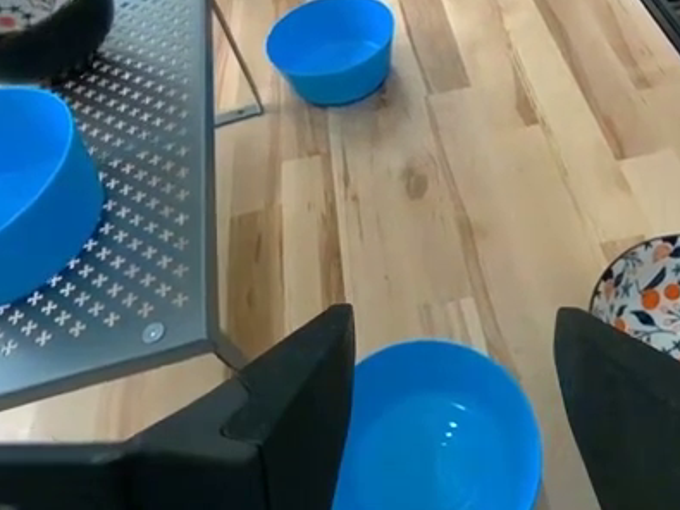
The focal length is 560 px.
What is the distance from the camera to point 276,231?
45.1 centimetres

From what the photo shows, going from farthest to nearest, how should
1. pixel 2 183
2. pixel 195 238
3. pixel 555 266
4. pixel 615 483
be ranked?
pixel 555 266 → pixel 2 183 → pixel 195 238 → pixel 615 483

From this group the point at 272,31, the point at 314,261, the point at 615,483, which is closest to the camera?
the point at 615,483

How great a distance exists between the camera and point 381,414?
0.341 meters

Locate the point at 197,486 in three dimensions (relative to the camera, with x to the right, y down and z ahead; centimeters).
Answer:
(-1.1, 1.7, 4.4)

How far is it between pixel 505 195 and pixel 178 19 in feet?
0.871

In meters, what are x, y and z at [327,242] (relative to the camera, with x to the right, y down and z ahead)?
(-0.008, -0.010, 0.432)

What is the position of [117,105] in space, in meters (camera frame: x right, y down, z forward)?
(-0.133, -0.091, 0.355)

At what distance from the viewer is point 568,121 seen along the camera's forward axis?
0.440 meters

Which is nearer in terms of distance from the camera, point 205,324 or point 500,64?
point 205,324

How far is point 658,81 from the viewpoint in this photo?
440 mm

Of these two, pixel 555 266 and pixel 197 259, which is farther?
pixel 555 266

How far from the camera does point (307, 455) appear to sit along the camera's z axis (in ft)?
0.242

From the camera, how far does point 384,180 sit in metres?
0.454

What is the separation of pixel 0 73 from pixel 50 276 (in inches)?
6.02

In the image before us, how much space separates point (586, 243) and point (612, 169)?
0.240 feet

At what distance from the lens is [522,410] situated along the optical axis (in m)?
0.295

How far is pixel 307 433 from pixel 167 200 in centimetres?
24.4

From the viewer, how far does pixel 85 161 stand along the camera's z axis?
28.3 cm

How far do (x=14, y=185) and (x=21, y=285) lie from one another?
2.85 inches

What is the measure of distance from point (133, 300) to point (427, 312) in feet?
0.623

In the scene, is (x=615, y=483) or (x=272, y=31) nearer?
(x=615, y=483)

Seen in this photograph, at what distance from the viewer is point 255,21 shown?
62.9 centimetres
